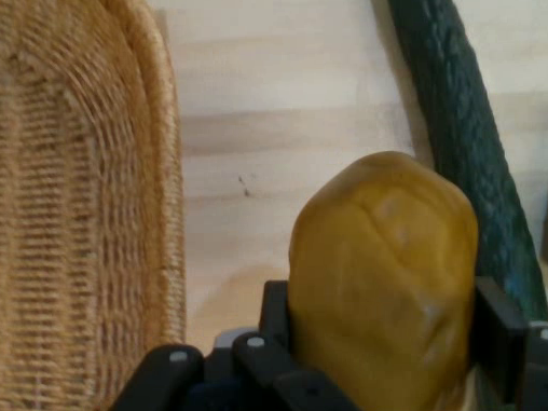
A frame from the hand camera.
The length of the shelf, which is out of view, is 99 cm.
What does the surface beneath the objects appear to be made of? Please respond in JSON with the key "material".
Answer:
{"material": "wood"}
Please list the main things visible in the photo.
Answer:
Basket, yellowish-brown object, long green object, gripper, wooden surface
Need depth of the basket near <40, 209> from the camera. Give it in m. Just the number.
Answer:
0.330
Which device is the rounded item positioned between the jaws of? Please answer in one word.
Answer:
Gripper
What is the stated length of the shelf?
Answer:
99 cm
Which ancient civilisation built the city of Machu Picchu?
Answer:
The Inca
